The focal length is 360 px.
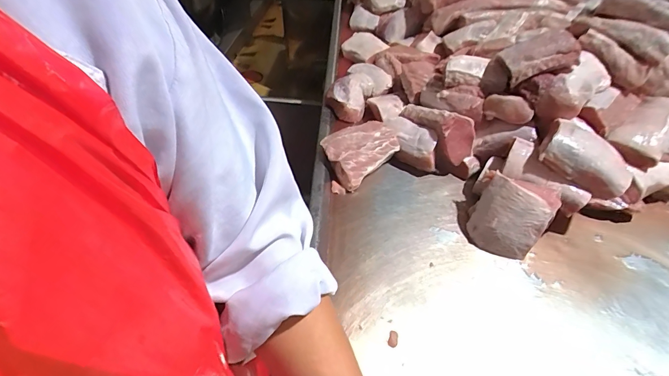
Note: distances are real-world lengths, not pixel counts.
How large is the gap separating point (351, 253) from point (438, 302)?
17.9cm

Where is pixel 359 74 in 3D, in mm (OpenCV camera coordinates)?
(72, -323, 1035)

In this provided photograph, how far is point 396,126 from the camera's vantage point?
87.9 cm

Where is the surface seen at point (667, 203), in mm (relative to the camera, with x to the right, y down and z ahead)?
(819, 38, 894)

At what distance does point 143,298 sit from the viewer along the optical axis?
0.670ft

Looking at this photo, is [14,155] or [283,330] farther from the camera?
[283,330]

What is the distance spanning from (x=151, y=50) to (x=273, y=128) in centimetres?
14.2

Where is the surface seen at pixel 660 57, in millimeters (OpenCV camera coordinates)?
(794, -319, 886)

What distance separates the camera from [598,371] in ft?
1.89

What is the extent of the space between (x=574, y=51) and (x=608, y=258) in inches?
18.64

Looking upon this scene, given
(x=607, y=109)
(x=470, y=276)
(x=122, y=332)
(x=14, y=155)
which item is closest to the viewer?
(x=14, y=155)

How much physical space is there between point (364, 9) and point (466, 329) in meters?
1.22

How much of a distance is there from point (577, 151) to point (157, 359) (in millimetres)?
765

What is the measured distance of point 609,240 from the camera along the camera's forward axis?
2.606ft

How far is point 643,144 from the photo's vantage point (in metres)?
0.82

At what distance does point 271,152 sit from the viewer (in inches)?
12.81

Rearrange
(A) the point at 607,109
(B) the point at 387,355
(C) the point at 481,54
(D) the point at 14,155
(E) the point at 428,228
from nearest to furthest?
(D) the point at 14,155
(B) the point at 387,355
(E) the point at 428,228
(A) the point at 607,109
(C) the point at 481,54

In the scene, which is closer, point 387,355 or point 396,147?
point 387,355

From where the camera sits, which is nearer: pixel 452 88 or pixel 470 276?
pixel 470 276

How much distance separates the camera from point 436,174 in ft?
2.86

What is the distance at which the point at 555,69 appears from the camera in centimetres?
82.9

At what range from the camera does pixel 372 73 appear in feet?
3.60

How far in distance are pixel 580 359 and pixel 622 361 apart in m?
0.07
